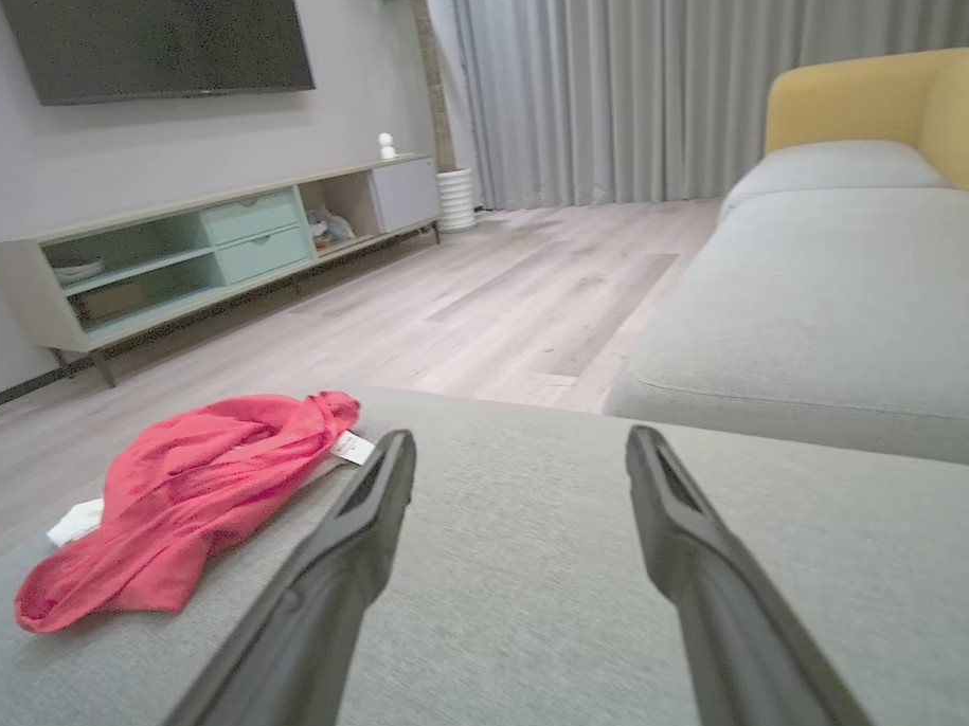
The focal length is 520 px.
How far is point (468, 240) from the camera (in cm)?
312.6
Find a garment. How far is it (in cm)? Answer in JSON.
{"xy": [183, 498], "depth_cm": 34.5}
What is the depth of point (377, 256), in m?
3.055
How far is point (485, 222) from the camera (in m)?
3.593
